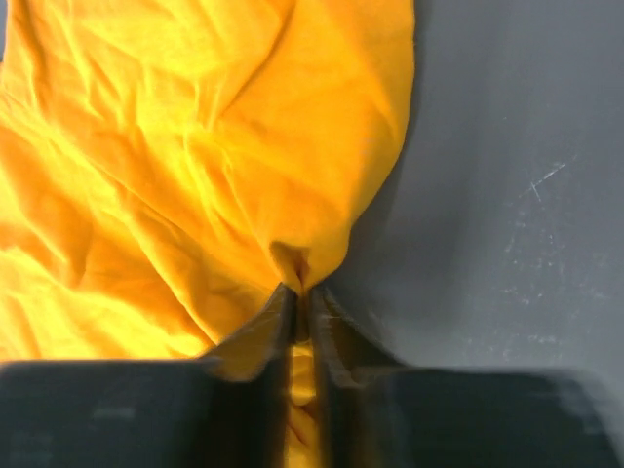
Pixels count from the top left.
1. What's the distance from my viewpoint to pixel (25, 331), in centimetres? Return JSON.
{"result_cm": 22.6}
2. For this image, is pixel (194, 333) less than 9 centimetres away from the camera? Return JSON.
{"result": false}
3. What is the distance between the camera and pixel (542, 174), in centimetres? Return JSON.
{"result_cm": 10.6}
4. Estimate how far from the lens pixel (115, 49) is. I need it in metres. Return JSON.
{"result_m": 0.141}
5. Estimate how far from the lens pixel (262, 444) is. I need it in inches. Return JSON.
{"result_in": 2.4}
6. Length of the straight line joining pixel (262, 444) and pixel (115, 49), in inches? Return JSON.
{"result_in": 5.7}
